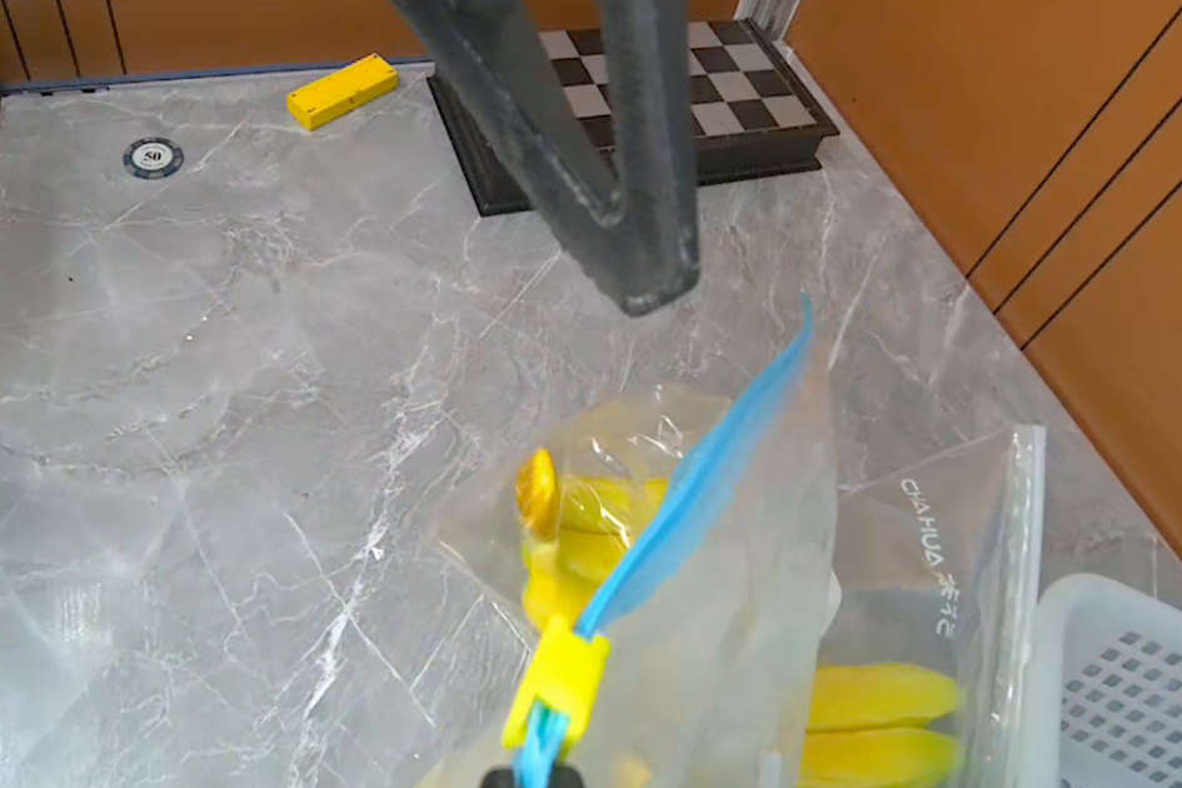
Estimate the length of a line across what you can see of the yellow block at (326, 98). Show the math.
Real size ≈ 9.3 cm
Opposite edges: (291, 116), (391, 66)
Apparent size = √((391 − 291)² + (116 − 66)²) = 112 px
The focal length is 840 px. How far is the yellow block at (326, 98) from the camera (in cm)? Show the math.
Depth = focal length × real size ÷ apparent size = 840 × 9.3 ÷ 112 = 69.8 cm
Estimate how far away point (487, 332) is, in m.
0.572
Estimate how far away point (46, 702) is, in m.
0.398
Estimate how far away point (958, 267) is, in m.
0.722
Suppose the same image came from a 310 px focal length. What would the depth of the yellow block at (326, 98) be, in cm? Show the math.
Depth = focal length × real size ÷ apparent size = 310 × 9.3 ÷ 112 = 25.7 cm
